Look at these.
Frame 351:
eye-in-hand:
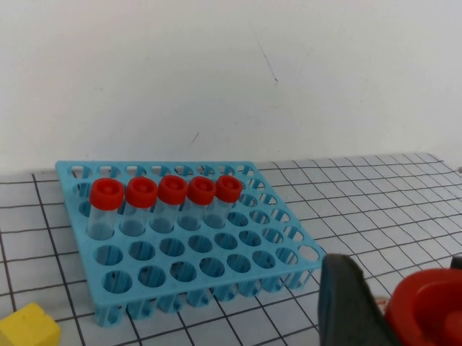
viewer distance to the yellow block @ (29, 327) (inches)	14.1
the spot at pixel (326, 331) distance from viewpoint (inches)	3.0
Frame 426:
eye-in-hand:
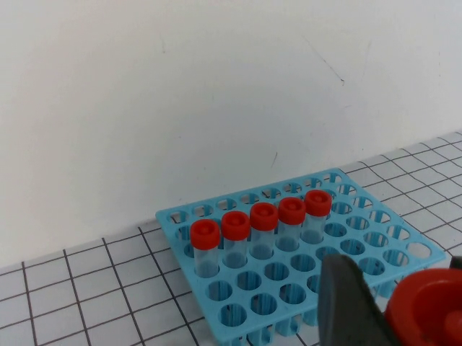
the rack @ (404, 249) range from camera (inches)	19.7
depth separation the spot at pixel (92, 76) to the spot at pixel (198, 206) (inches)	3.5
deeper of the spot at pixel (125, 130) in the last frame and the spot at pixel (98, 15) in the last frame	spot at pixel (125, 130) in the last frame
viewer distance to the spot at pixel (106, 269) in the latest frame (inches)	21.8
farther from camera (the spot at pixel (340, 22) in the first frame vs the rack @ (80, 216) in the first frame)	spot at pixel (340, 22) in the first frame
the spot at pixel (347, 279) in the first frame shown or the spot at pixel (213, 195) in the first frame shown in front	spot at pixel (347, 279) in the first frame shown
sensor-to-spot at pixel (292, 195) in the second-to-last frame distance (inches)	27.5
